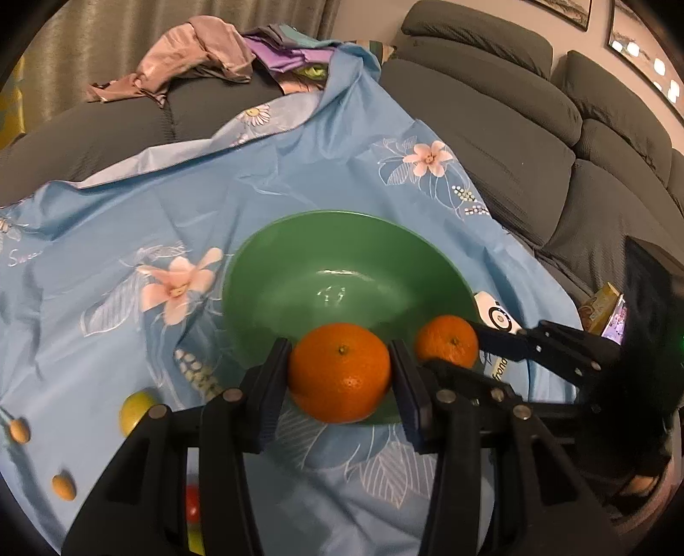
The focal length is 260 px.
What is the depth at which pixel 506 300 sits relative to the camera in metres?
0.342

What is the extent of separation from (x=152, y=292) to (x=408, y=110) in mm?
686

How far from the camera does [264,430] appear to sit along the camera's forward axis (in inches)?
2.61

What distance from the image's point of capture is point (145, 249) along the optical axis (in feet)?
0.872

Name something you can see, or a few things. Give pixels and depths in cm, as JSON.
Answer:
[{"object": "green bowl", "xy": [342, 240], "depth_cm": 27.8}, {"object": "blue floral cloth", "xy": [299, 171], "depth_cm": 47.2}, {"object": "smaller orange", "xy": [443, 338], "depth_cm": 14.5}]

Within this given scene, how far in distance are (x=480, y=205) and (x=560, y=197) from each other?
1.050 ft

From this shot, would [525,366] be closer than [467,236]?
Yes

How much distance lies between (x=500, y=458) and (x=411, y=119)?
2.306 feet

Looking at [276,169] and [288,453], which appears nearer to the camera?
[288,453]

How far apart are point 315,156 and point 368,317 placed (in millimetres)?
411

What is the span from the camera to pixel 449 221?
0.449 meters

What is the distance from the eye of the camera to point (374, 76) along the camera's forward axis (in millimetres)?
552

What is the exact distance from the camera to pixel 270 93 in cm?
48.4

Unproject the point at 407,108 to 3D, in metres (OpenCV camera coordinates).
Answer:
(0.171, -0.452, 0.570)

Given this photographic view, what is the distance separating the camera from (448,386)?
128mm

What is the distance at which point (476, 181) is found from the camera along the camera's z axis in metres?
0.553

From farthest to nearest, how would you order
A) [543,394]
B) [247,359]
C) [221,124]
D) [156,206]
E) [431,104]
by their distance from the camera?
[431,104]
[221,124]
[156,206]
[543,394]
[247,359]

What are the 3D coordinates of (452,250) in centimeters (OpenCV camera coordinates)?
(18.4, -4.9, 41.2)
